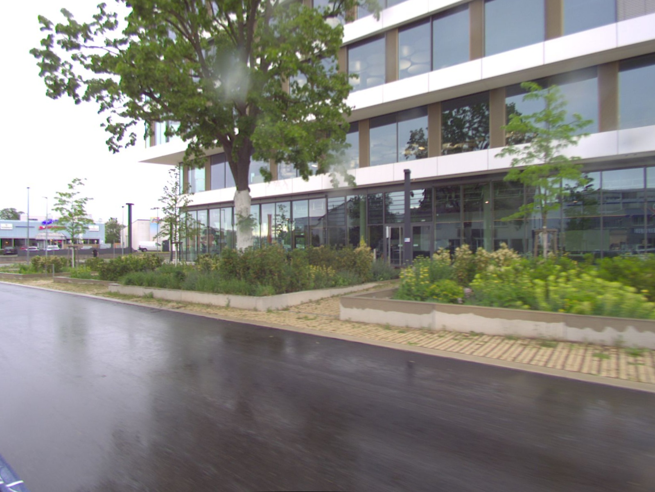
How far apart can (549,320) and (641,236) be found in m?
16.8

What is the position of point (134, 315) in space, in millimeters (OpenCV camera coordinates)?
(-6423, 2227, 13276)

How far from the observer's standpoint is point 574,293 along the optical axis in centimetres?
728

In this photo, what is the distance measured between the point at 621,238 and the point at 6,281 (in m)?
32.7

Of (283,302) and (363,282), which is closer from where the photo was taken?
(283,302)

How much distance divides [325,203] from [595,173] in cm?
1553

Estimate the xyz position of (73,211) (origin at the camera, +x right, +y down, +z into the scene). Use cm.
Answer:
(-1754, -231, 2725)

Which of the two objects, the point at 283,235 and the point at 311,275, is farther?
the point at 283,235

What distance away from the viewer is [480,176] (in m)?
23.2

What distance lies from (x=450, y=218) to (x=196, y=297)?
52.3 metres

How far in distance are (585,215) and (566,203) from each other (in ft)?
28.2

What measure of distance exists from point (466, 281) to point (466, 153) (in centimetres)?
1236

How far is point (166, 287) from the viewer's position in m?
12.7

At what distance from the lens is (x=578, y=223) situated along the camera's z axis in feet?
67.5

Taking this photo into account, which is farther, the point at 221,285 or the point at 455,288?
the point at 221,285

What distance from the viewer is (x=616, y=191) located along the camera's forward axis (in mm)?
19698

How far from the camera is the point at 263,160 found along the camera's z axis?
1025 cm

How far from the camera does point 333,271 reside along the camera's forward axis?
15053mm

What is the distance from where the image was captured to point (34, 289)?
56.7 ft

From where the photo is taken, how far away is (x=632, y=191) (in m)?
19.3

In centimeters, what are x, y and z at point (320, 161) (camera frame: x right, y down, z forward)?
(-21, -229, 1136)

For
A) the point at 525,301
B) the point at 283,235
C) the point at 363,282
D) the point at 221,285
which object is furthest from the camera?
the point at 283,235

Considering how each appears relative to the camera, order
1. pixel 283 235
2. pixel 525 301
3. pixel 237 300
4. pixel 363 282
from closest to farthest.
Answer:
pixel 525 301
pixel 237 300
pixel 363 282
pixel 283 235
